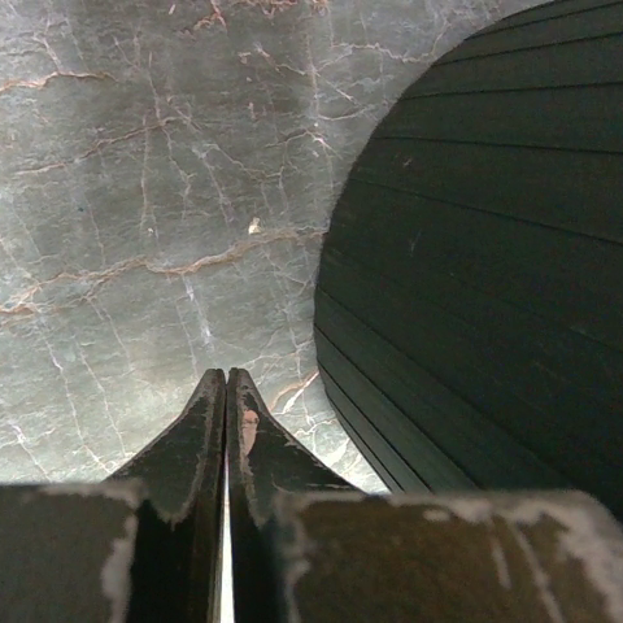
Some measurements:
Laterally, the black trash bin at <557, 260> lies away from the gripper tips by 6.3 centimetres right.
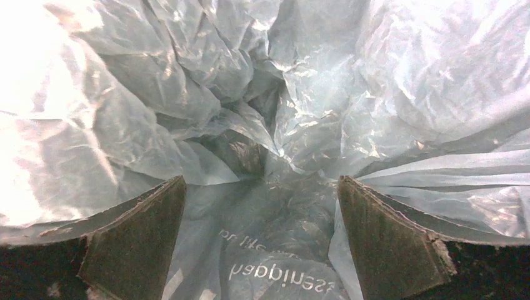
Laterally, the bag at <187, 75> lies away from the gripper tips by 3.9 centimetres left.
